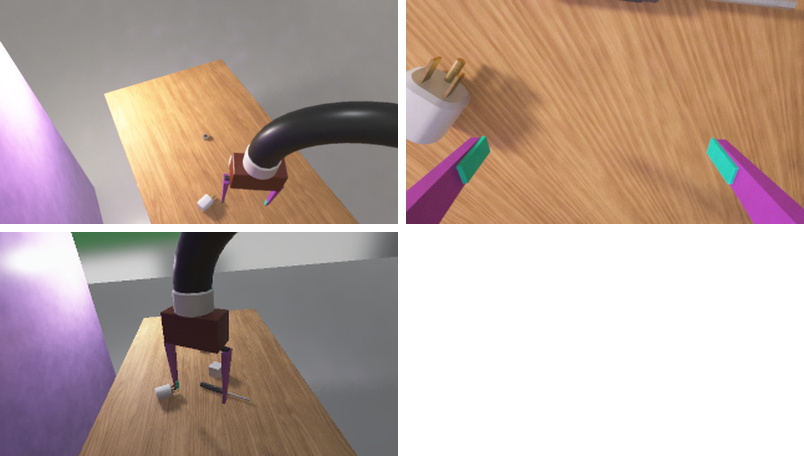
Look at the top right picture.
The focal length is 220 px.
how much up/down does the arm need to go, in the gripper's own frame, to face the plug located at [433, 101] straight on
up 0.7 in
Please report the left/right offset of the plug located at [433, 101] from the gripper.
left 3.4 in
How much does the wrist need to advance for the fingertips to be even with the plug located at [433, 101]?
0.7 in
